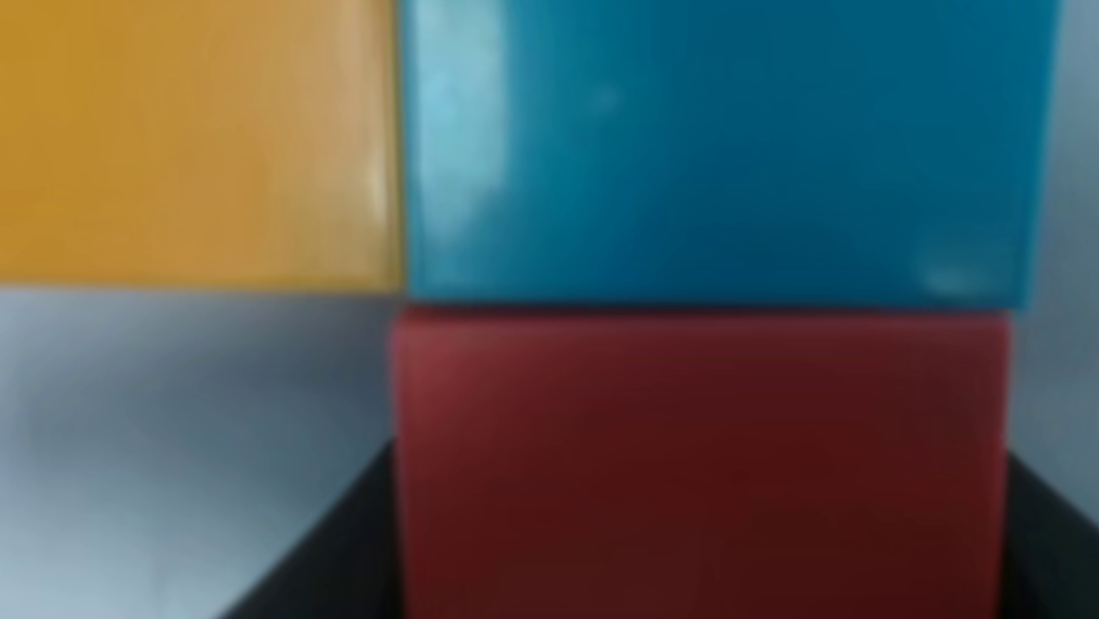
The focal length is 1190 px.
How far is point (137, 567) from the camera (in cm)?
12.5
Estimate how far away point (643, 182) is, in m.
0.078
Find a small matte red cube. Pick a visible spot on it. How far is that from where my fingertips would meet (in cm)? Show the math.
Where the fingertips would meet: at (653, 450), depth ≈ 12.0 cm
Small matte red cube: at (606, 465), depth ≈ 8.2 cm
Forward = object depth - fingertip depth = 8.2 - 12.0 = -3.8 cm
Right of the fingertips ≈ -0.4 cm
Down from the fingertips ≈ -0.8 cm
Straight-line distance = √(forward² + right² + down²) = √((-3.8)² + (-0.4)² + (-0.8)²) = 3.9 cm
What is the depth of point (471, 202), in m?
0.079
